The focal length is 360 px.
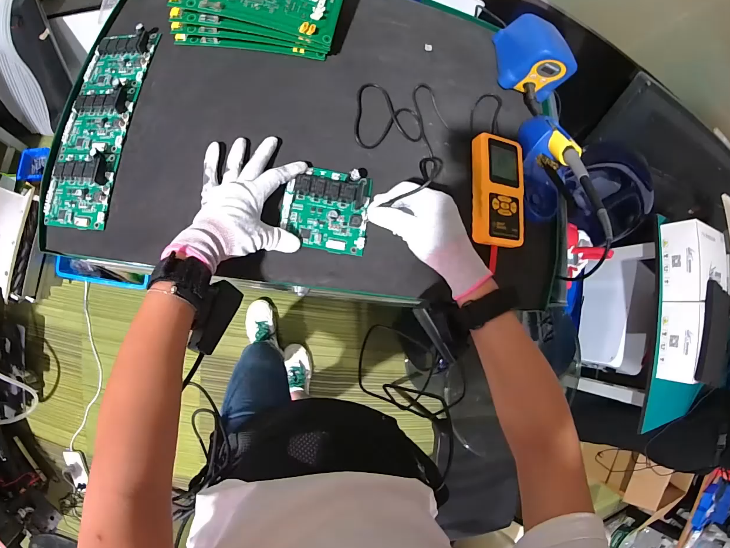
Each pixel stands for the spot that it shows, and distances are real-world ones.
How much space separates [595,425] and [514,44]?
4.445ft

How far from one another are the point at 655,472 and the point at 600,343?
640mm

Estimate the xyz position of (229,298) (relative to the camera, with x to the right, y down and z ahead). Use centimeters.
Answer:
(-12.4, 2.2, 31.4)

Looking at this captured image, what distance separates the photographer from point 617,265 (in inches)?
40.03

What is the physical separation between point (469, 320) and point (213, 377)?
1.05 m

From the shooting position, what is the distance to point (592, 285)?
3.552 feet

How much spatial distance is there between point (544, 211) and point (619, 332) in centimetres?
79.0

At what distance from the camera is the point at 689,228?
0.62m

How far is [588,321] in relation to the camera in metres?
1.05

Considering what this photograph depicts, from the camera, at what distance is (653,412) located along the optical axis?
684 millimetres

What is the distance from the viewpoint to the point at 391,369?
126.6 centimetres

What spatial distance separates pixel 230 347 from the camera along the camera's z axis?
124.9cm

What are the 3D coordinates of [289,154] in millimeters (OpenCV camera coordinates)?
(-86, -137, 389)

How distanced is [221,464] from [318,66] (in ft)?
1.64

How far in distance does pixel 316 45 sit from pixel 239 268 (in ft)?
0.92

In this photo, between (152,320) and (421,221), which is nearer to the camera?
(152,320)

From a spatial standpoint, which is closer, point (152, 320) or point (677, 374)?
point (152, 320)

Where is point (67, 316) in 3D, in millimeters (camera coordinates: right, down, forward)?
(-1107, 156, 994)

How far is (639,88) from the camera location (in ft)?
2.07

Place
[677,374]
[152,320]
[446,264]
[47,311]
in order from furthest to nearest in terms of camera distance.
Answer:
[47,311] → [677,374] → [446,264] → [152,320]

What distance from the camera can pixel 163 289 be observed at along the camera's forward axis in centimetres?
23.9

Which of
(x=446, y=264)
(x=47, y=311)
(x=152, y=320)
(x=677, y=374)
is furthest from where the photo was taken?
(x=47, y=311)
